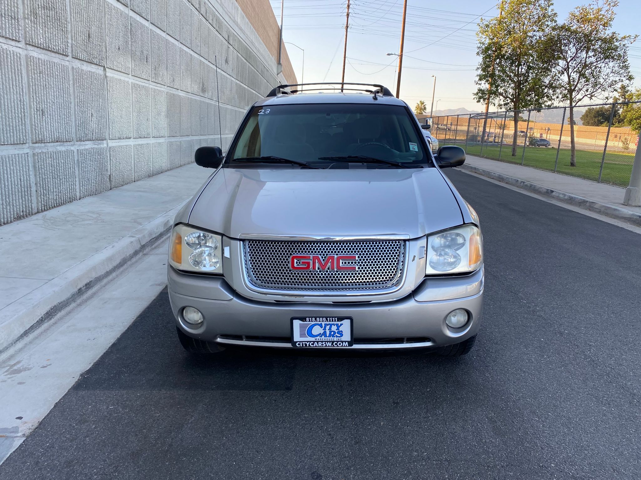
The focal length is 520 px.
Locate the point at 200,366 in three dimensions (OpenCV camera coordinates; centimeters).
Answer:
(-76, 80, 328)

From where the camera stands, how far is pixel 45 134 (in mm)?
6805

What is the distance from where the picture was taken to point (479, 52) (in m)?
25.7

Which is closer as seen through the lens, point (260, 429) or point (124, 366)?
point (260, 429)

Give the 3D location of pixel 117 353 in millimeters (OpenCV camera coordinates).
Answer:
(-1333, 746, 3430)

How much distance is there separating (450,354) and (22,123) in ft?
19.0

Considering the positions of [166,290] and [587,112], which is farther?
[587,112]

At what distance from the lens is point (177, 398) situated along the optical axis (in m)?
2.90

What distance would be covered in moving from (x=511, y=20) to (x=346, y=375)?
24.6 meters

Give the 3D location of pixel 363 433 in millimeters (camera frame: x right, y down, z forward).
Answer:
(214, 971, 2615)

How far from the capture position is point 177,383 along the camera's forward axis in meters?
3.05

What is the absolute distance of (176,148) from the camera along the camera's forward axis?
13312 mm

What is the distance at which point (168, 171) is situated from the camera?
41.5 ft

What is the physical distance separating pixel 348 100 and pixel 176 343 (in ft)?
8.31

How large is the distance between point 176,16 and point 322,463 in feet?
41.6

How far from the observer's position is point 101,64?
8453 millimetres

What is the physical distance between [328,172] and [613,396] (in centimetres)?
225

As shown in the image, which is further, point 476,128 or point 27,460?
point 476,128

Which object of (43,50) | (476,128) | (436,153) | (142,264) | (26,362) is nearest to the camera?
(26,362)

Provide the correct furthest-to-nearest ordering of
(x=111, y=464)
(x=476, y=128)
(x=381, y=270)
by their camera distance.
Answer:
1. (x=476, y=128)
2. (x=381, y=270)
3. (x=111, y=464)

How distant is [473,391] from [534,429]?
1.45 feet

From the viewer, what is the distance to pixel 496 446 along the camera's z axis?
252 cm

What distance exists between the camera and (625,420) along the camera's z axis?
109 inches
